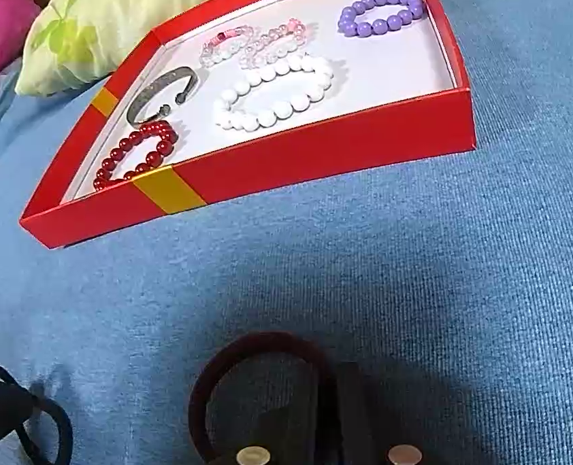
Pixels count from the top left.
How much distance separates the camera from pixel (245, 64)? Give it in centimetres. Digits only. 27.3
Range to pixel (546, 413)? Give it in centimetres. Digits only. 8.9
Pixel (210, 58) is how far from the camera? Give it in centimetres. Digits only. 31.2
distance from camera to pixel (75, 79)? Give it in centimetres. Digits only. 45.4
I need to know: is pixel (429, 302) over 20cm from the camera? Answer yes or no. no
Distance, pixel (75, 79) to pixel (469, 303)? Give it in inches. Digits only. 20.2
